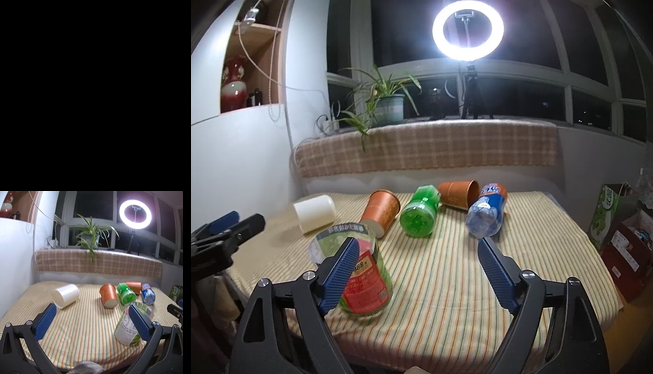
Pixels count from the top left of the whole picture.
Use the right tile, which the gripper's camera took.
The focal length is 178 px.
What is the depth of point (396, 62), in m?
1.03
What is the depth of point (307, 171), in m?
0.60
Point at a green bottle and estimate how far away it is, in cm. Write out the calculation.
Pixel: (420, 212)
Edges: (404, 207), (437, 214)
Span in the image = sqrt((437 - 404)**2 + (214 - 207)**2) = 34 px
Actual span ~ 6.0 cm
Depth = focal length * actual span / span in the image = 178 * 6.0 / 34 = 31.4 cm
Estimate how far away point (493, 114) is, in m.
1.09
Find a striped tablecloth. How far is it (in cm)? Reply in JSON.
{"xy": [437, 273], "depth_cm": 23.9}
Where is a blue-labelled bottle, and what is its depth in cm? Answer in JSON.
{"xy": [487, 213], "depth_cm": 26.8}
